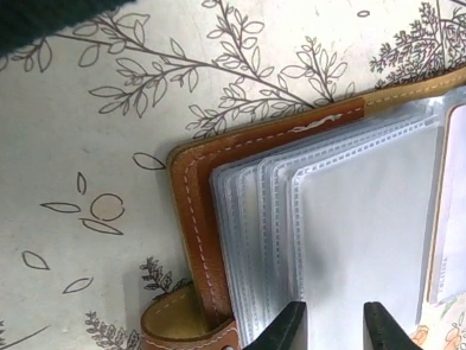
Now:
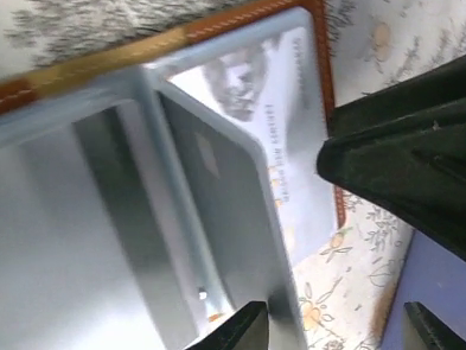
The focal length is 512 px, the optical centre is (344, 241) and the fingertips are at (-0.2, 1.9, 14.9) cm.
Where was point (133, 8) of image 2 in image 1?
[450, 54]
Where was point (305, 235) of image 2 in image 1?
out of view
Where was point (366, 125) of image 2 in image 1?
out of view
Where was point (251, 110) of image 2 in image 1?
out of view
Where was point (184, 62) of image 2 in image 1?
out of view
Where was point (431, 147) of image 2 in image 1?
out of view
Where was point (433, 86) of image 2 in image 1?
out of view
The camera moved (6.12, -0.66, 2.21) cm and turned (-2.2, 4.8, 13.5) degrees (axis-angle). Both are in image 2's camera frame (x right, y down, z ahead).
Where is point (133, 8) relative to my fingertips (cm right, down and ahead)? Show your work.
Match in image 1: (450, 54)
Lens distortion: small
Without the rotation = (450, 54) rotated by (2.2, -4.8, -13.5) degrees = (359, 19)
Disparity in x = 359 - 133 = 226 px
Pixels from centre = 359 - 344 = 15 px
Depth = (focal length * move right - pixels from centre * move ahead) / disparity = (512 * 6.12 - 15 * 2.21) / 226 = (3133.44 - 33.15) / 226 = 3100.29 / 226 = 13.7 cm
Right of the camera = (x - centre x) * depth / focal length = (133 - 344) * 13.7 / 512 = -5.6 cm
Down from the camera = (y - centre y) * depth / focal length = (8 - 241) * 13.7 / 512 = -6.2 cm
Offset = (right, down, depth) - fingertips = (-5.6, -6.2, 13.7) - (-0.2, 1.9, 14.9) = (-5.4, -8.1, -1.2) cm
Between the fingers? no
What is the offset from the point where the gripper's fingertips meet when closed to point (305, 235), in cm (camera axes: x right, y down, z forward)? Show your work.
Match in image 1: out of view, so can't triangulate
Estimated depth: about 20.7 cm
Right of the camera = (x - centre x) * depth / focal length = (305 - 344) * 20.7 / 512 = -1.6 cm
Down from the camera = (y - centre y) * depth / focal length = (235 - 241) * 20.7 / 512 = -0.2 cm
Offset = (right, down, depth) - fingertips = (-1.6, -0.2, 20.7) - (-0.2, 1.9, 14.9) = (-1.4, -2.1, 5.8) cm
Between the fingers? no
